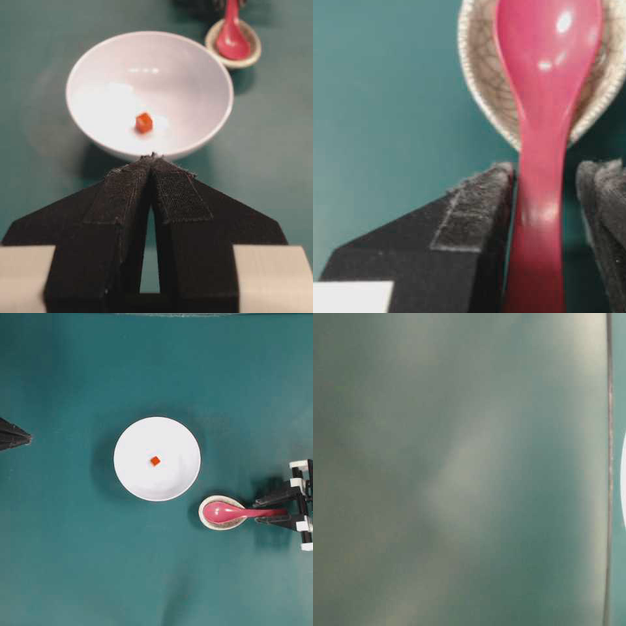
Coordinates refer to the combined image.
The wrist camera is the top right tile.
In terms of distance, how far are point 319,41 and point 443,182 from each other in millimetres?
86

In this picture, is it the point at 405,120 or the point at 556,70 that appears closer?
the point at 556,70

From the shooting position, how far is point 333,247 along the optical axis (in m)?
0.20

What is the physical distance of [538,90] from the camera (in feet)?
0.62

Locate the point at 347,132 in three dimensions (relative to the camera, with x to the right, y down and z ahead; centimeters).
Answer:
(-4.6, -0.9, 21.9)

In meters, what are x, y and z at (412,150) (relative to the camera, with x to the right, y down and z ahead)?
(-0.021, -0.002, 0.212)

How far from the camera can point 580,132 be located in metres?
0.19

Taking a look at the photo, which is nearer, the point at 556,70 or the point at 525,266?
the point at 525,266

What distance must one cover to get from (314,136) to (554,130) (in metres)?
0.09

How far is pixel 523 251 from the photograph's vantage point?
0.528ft

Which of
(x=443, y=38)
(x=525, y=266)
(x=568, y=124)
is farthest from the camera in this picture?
(x=443, y=38)

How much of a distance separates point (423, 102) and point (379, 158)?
0.092ft

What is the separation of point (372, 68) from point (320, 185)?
5.3cm

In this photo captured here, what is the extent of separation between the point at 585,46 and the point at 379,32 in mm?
91

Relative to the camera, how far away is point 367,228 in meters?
0.20

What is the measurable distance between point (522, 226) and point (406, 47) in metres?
0.10

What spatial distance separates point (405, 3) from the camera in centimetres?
24.8

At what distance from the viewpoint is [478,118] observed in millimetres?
215

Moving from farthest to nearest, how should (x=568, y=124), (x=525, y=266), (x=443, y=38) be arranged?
(x=443, y=38) > (x=568, y=124) > (x=525, y=266)

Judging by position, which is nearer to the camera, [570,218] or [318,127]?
[570,218]

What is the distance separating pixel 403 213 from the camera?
199 mm

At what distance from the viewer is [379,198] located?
0.669 ft

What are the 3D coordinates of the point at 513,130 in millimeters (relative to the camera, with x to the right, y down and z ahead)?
(14, -9, 188)
